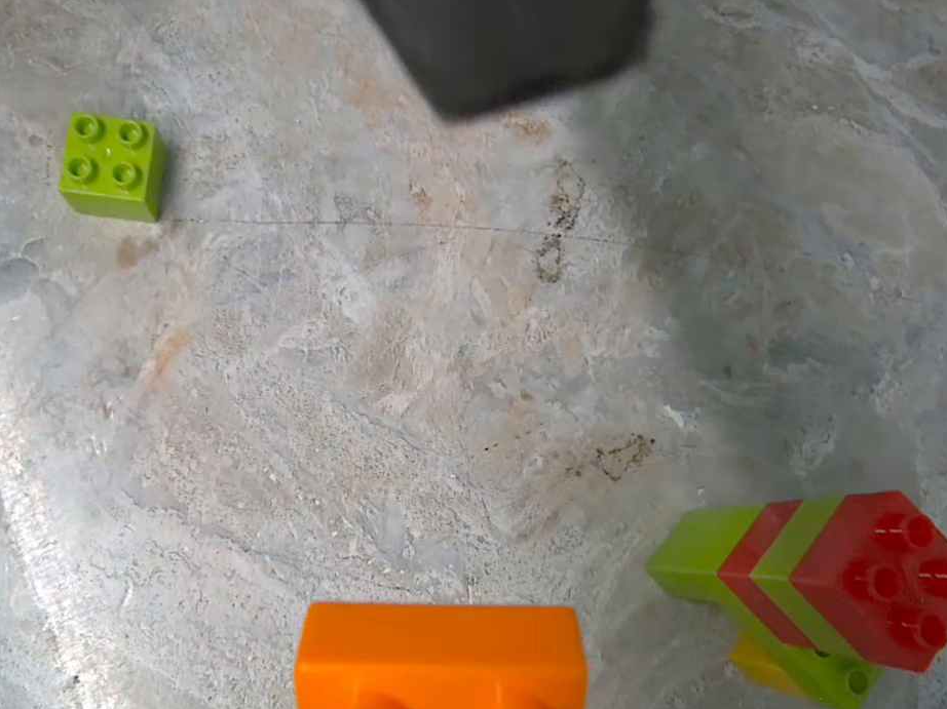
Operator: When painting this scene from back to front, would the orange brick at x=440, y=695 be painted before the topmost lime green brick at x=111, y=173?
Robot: no
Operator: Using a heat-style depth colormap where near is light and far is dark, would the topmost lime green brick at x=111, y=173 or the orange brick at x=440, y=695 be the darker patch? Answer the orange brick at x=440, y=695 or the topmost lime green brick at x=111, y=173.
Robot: the topmost lime green brick
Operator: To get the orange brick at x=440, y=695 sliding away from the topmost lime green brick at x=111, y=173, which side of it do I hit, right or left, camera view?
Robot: left
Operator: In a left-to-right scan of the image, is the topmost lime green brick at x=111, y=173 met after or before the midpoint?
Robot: before
